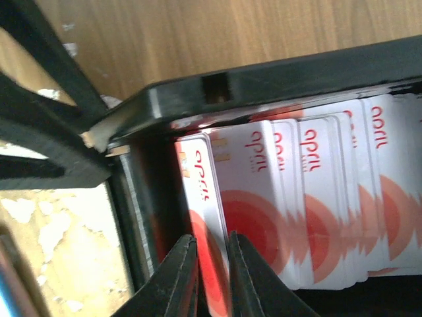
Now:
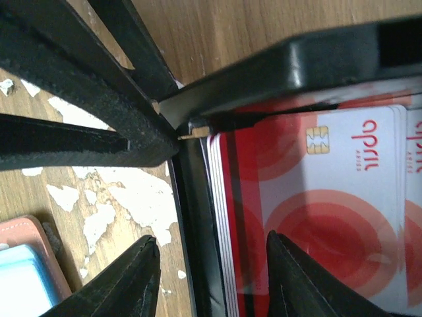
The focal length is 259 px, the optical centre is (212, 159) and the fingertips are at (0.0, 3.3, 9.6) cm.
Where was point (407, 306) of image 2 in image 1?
[313, 282]
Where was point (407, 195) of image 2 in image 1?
[305, 190]
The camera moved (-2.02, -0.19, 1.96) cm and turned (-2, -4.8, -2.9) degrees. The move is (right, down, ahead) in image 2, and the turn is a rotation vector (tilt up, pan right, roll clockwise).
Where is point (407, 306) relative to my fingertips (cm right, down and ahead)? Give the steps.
Match in image 1: (313, 282)
Lens distortion: small
Without the rotation = (313, 282) rotated by (2, 4.8, 2.9) degrees = (331, 281)
Disparity in x = 331 - 407 = -76 px
Pixels from centre = 331 - 212 = 119 px
Depth = (focal length * move right - pixels from centre * move ahead) / disparity = (259 * (-2.02) - 119 * 1.96) / (-76) = (-523.18 - 233.24) / (-76) = -756.42 / (-76) = 10.0 cm
Right of the camera = (x - centre x) * depth / focal length = (407 - 212) * 10.0 / 259 = 7.5 cm
Down from the camera = (y - centre y) * depth / focal length = (306 - 159) * 10.0 / 259 = 5.7 cm
Offset = (right, down, depth) - fingertips = (7.5, 5.7, 10.0) - (0.0, 3.3, 9.6) = (7.5, 2.4, 0.4) cm
Would closing now pinch that exact spot? no
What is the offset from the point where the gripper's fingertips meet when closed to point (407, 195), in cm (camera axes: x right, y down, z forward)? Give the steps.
Match in image 1: (305, 190)
Lens distortion: small
Without the rotation = (305, 190) rotated by (2, 4.8, 2.9) degrees = (328, 187)
Disparity in x = 328 - 407 = -79 px
Pixels from centre = 328 - 212 = 116 px
Depth = (focal length * move right - pixels from centre * move ahead) / disparity = (259 * (-2.02) - 116 * 1.96) / (-79) = (-523.18 - 227.36) / (-79) = -750.54 / (-79) = 9.5 cm
Right of the camera: about 7.3 cm
Down from the camera: about 1.3 cm
Offset = (right, down, depth) - fingertips = (7.3, 1.3, 9.5) - (0.0, 3.3, 9.6) = (7.3, -2.0, -0.1) cm
Would closing now pinch that exact spot? no
